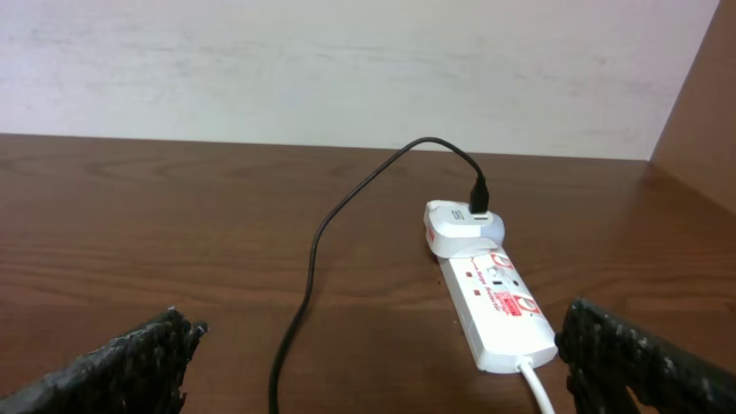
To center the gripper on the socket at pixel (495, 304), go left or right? Right
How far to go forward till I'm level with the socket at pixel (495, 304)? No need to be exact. 17 cm
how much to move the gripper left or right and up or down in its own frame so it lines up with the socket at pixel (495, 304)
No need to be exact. 11 cm to the right, 13 cm down
